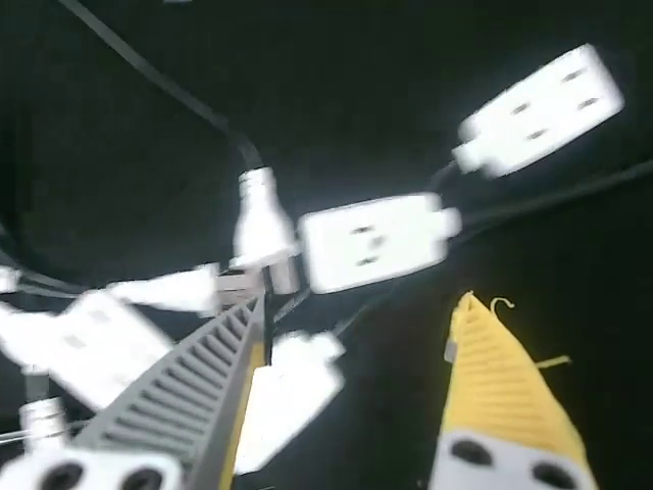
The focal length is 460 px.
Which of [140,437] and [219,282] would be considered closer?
[140,437]

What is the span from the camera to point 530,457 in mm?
73

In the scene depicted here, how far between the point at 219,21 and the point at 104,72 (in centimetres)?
5.2

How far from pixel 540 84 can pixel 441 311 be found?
0.099 meters

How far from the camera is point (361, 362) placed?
0.636ft

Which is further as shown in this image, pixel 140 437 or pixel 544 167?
pixel 544 167

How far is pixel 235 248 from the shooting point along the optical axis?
0.192 metres

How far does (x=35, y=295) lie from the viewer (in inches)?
7.56

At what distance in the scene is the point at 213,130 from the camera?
193mm

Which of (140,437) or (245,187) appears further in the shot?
(245,187)

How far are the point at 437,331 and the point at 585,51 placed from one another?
132mm

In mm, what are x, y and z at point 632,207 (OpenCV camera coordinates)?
(133, -13, 196)

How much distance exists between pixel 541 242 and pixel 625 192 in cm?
4.2

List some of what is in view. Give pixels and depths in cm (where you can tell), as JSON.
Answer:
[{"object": "outlet block", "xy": [372, 242], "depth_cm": 17.6}, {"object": "white plug", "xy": [260, 218], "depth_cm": 18.1}, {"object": "black cable", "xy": [179, 93]}]

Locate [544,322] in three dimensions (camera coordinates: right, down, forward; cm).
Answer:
(9.6, 3.5, 19.5)

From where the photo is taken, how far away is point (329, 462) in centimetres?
19.3

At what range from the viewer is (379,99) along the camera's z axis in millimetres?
194

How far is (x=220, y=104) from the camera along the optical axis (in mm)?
193
